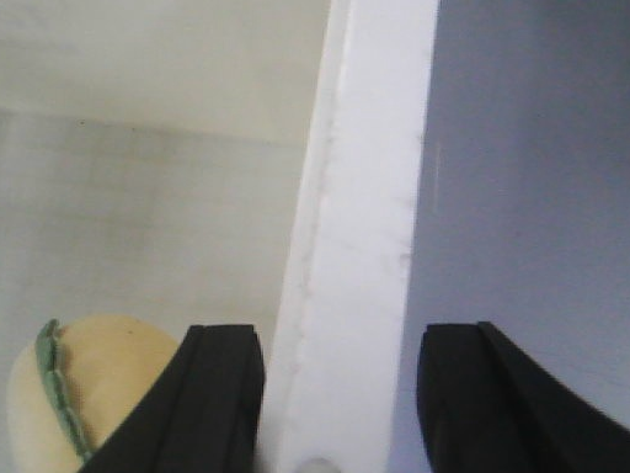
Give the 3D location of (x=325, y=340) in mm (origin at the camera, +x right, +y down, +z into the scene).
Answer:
(2, 16, 95)

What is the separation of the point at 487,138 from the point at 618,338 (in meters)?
0.465

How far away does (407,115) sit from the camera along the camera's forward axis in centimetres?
10.7

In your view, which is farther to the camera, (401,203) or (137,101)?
(137,101)

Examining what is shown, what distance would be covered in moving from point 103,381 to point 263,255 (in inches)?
4.50

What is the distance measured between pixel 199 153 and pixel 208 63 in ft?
0.271

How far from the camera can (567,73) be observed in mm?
1320

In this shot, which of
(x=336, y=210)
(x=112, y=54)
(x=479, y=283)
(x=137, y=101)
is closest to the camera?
(x=336, y=210)

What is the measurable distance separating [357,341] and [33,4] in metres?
0.232

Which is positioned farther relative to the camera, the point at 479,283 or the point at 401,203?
the point at 479,283

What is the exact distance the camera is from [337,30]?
118 mm

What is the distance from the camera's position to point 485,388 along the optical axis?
93 mm

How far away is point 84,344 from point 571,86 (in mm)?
1294

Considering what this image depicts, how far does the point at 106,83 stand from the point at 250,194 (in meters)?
0.094

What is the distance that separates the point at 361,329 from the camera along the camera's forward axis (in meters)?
0.096

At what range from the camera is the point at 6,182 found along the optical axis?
0.369 meters

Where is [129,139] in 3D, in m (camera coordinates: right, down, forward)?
(-0.109, -0.057, 0.363)

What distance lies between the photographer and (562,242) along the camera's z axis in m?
1.150

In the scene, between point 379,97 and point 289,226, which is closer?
point 379,97

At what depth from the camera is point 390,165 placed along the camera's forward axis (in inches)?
4.11

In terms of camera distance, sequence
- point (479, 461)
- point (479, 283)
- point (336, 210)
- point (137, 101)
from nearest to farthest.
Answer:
point (479, 461) → point (336, 210) → point (137, 101) → point (479, 283)

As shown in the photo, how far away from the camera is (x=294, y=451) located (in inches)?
3.41

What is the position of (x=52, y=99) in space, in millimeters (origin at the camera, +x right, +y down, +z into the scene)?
(-148, -78, 348)
